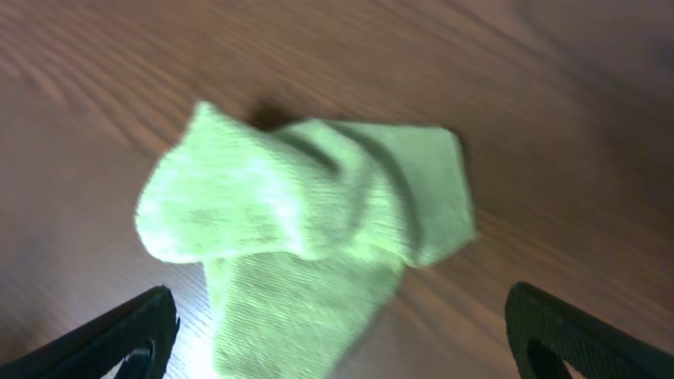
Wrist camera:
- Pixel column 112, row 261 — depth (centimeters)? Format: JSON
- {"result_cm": 26.6}
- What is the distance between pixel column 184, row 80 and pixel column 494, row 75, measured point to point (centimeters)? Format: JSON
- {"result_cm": 24.1}
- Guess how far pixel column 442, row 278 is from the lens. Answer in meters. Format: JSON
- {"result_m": 0.230}
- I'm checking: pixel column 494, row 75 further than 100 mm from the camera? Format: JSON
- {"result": true}
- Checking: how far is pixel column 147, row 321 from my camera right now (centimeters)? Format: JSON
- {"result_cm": 8.3}
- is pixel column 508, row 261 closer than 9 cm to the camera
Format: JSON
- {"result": false}
